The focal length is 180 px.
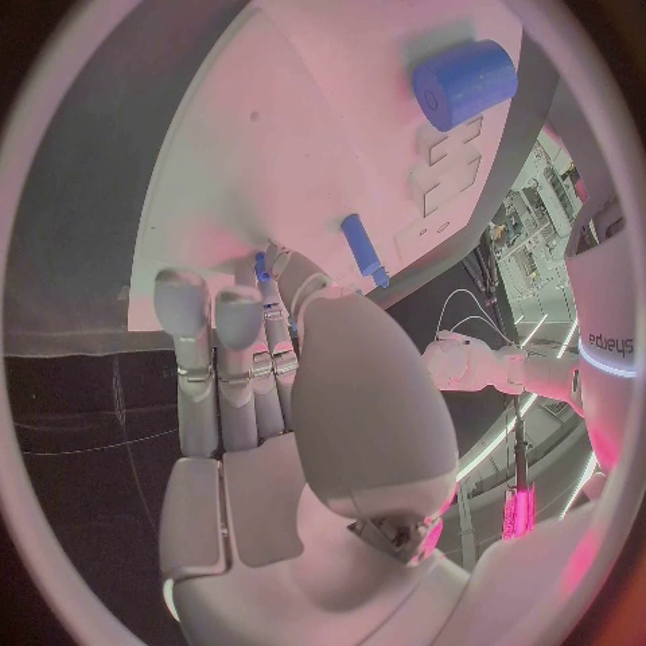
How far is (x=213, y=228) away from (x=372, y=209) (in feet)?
0.435

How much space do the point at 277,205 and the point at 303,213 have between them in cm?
2.3

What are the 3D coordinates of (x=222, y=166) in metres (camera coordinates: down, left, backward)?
(-0.063, 0.048, -0.072)

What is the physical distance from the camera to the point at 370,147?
9.5 cm

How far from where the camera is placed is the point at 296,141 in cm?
7.8

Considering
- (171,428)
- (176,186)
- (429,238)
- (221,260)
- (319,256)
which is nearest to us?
(176,186)

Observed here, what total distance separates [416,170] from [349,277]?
0.528 ft

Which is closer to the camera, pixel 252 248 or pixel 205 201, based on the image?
pixel 205 201

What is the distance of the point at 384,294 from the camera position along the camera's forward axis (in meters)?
0.496

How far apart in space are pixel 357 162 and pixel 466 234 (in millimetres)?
431

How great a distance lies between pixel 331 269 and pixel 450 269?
70.1 centimetres

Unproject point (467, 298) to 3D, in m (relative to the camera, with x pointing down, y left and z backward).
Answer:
(-0.083, -0.641, -0.614)

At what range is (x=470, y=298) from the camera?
61.0 cm

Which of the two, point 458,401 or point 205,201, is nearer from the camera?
point 205,201

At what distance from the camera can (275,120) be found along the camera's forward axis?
6.5 cm

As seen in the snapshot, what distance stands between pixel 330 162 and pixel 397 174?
0.215ft

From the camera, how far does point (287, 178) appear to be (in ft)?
0.314

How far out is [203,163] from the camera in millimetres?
65

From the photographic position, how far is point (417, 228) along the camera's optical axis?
8.11 inches

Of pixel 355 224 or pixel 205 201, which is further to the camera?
pixel 355 224

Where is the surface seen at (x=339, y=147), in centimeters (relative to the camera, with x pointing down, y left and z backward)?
(-8.4, -1.4, -9.0)

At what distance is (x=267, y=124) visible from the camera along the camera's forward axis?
65 mm

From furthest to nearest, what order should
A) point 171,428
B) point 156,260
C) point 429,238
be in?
point 171,428 → point 429,238 → point 156,260
